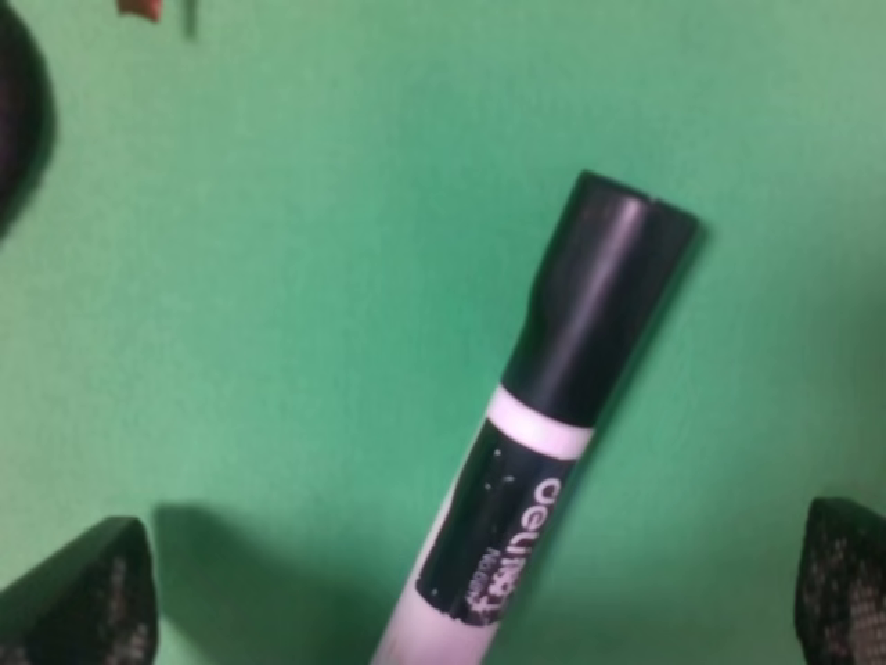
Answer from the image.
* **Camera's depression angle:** 75°
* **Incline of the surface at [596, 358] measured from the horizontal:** 4°
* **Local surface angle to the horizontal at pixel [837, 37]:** 0°
